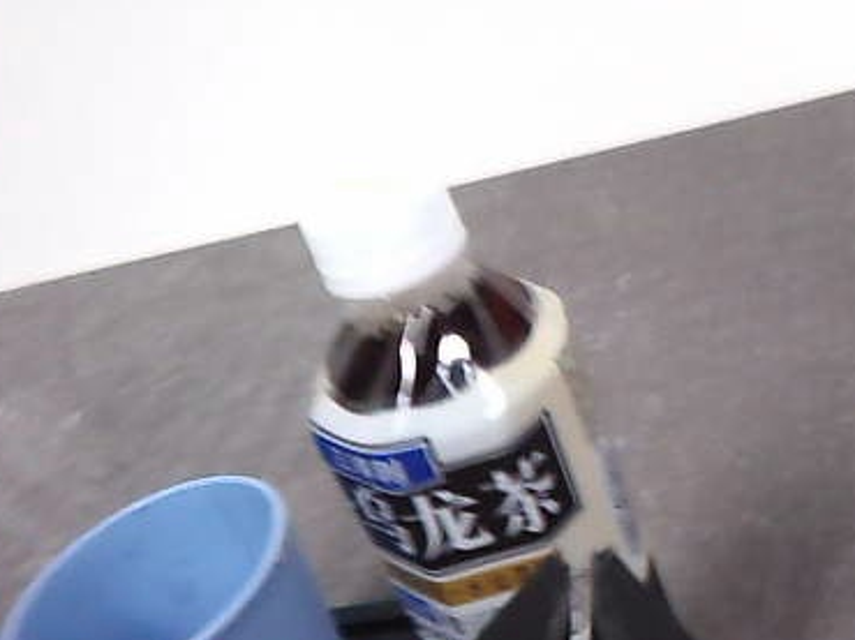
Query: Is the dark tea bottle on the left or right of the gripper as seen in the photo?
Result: Left
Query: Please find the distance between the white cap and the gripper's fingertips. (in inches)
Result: 4.1 inches
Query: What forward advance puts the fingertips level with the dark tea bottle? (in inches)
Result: 3.2 inches
